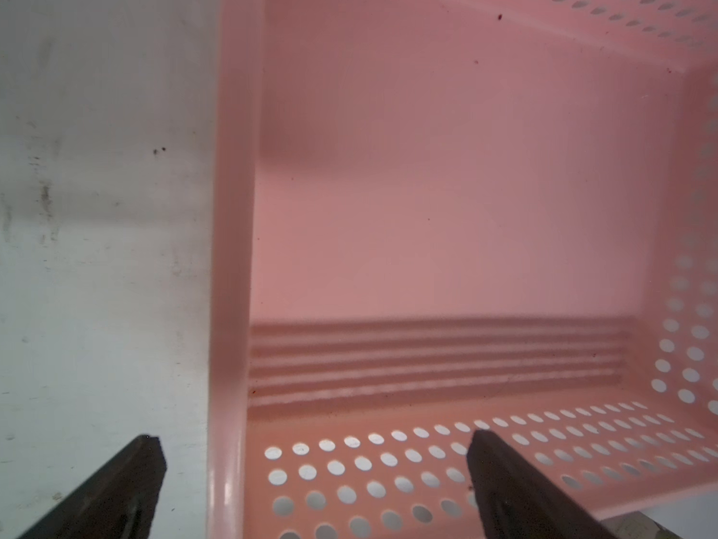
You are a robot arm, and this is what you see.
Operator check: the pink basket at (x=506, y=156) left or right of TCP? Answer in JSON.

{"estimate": "right"}

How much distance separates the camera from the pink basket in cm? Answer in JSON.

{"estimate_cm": 20.5}

